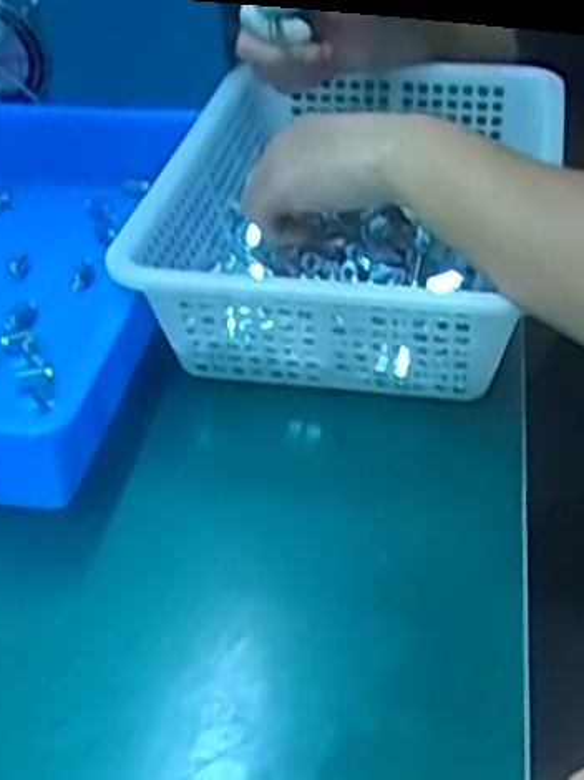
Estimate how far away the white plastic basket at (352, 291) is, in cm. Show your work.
Edge pixels: (166, 164), (561, 161)
True size ≈ 24.2 cm
Size in pixels = √((561 − 166)² + (164 − 161)²) = 395 px
Focal length ≈ 1110 px
Depth = focal length × true size ÷ size in pixels = 1110 × 24.2 ÷ 395 = 68.0 cm
